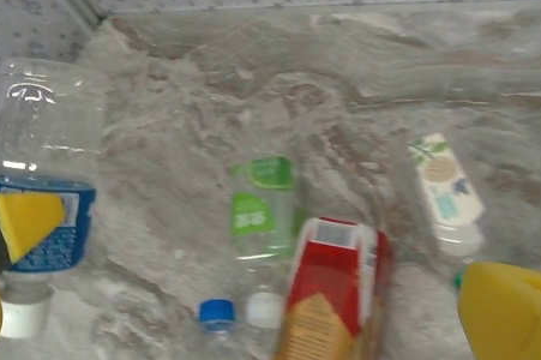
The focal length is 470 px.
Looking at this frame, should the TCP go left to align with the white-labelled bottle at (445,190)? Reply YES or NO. NO
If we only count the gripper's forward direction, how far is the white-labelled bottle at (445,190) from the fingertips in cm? Close to 21.2 cm.
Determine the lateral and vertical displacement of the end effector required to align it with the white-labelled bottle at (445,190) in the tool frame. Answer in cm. Shift 16.0 cm right and 12.4 cm down.
